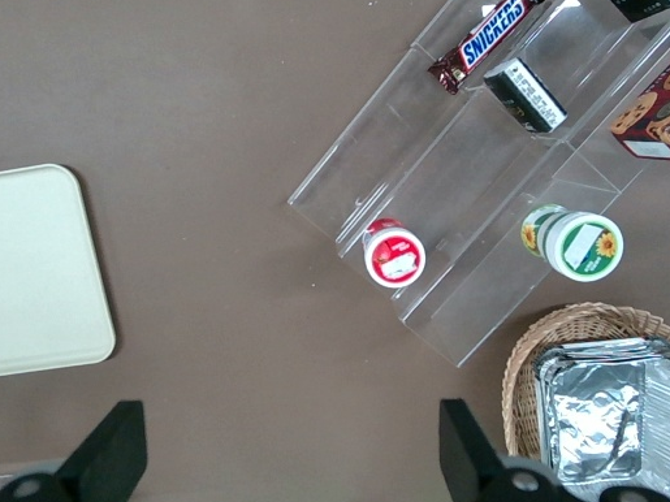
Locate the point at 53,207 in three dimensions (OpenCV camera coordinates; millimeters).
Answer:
(-337, -53, 617)

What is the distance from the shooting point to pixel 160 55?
577 mm

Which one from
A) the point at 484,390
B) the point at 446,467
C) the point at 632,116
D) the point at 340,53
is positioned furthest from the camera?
the point at 484,390

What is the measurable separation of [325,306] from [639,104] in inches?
15.58

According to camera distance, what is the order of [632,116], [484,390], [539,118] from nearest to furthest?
[539,118]
[632,116]
[484,390]

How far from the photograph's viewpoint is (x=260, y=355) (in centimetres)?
66.1

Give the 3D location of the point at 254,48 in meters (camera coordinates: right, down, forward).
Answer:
(-0.091, -0.230, 0.574)

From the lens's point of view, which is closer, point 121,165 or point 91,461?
point 91,461

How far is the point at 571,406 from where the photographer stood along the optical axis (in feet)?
1.95

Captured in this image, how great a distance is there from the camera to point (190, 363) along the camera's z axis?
0.67m

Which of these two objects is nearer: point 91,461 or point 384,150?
point 91,461

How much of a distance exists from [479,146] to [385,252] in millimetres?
252

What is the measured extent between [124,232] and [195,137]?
0.15m

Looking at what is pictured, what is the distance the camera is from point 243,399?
0.68 m

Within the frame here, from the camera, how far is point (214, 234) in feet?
2.05

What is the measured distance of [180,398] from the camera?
676 millimetres

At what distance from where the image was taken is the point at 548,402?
0.59 metres

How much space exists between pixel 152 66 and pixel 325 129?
21.0cm

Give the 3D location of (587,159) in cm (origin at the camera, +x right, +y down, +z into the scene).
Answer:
(28.0, -10.2, 57.6)

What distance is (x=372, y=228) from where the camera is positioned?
1.519 ft

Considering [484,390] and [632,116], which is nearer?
[632,116]

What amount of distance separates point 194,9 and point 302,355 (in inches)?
16.91

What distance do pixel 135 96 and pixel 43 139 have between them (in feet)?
0.40
